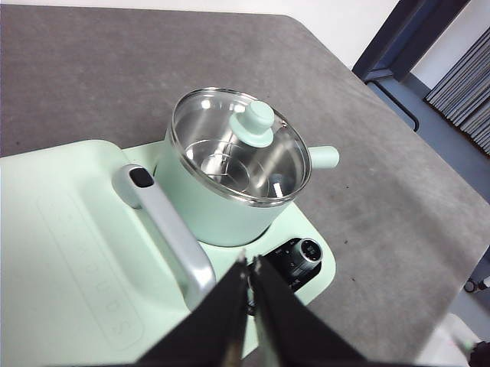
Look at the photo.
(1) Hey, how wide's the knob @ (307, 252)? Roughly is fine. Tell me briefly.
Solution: 3 centimetres or so.
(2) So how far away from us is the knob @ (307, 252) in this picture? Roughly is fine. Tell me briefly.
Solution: It's 40 centimetres away.
